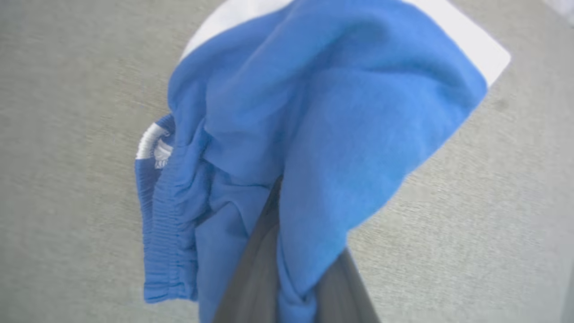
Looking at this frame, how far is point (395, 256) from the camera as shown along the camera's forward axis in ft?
0.548

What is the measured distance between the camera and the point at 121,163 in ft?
0.476

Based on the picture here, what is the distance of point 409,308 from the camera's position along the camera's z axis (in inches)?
6.58

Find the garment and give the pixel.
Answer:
[323, 112]

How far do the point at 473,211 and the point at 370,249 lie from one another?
96mm

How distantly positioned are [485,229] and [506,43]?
17.9 cm

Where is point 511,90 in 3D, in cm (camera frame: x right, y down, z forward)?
(20.8, -6.5, 19.9)

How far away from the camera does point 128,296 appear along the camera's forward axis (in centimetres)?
14.5

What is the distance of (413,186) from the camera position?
0.172 metres

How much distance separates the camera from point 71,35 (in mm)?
145

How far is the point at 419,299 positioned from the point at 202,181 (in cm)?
18.3

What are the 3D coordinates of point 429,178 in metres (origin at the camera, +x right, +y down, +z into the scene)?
(0.112, 0.014, 0.174)

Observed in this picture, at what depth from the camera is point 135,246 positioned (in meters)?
0.145

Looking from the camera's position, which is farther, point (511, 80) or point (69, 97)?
point (511, 80)

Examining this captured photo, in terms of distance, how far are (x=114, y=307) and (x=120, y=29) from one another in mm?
191

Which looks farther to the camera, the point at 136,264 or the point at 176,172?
the point at 136,264

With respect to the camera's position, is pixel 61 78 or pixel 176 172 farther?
pixel 61 78

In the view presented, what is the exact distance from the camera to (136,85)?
0.149 meters
